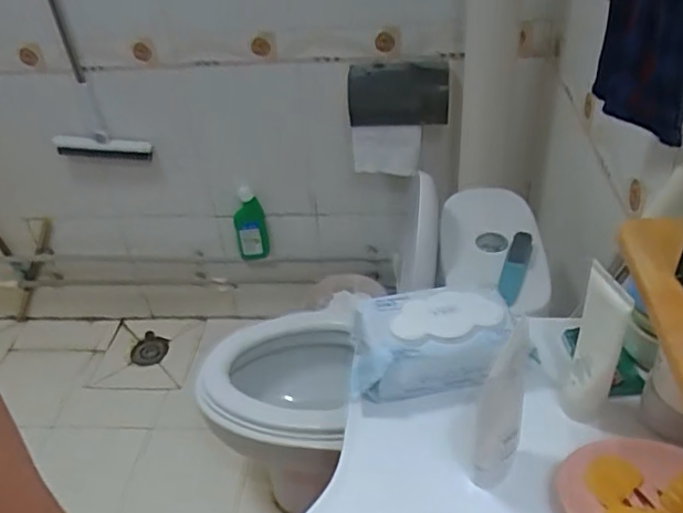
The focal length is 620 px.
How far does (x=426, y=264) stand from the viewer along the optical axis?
52.62 inches

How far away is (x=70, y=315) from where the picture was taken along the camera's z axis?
7.070 feet

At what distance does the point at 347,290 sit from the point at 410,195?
0.363 metres

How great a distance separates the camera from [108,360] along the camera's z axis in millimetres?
2078

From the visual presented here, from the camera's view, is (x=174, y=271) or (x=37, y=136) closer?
(x=37, y=136)

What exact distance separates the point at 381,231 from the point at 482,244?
2.373 ft

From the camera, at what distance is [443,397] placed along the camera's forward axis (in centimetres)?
66.6

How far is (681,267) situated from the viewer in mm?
506

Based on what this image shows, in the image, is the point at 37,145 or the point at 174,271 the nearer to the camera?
the point at 37,145

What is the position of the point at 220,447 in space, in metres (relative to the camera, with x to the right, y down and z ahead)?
(-0.344, 0.541, 1.754)

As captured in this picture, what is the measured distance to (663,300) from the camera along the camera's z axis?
0.487 m

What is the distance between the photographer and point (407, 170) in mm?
1602

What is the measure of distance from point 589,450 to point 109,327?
1927 mm

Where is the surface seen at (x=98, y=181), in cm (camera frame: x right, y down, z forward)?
(-72.0, -22.2, 183.5)

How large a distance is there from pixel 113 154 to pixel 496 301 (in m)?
1.400

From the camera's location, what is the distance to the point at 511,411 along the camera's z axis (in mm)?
556

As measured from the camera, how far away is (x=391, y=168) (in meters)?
1.611

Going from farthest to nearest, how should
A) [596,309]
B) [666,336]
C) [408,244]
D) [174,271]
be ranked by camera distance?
1. [174,271]
2. [408,244]
3. [596,309]
4. [666,336]

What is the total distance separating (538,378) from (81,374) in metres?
1.743

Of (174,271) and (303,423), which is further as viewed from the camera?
(174,271)

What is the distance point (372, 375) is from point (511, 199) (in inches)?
25.54

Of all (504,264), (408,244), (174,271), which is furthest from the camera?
(174,271)

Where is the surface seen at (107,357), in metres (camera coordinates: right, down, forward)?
(-0.797, 0.345, 2.107)
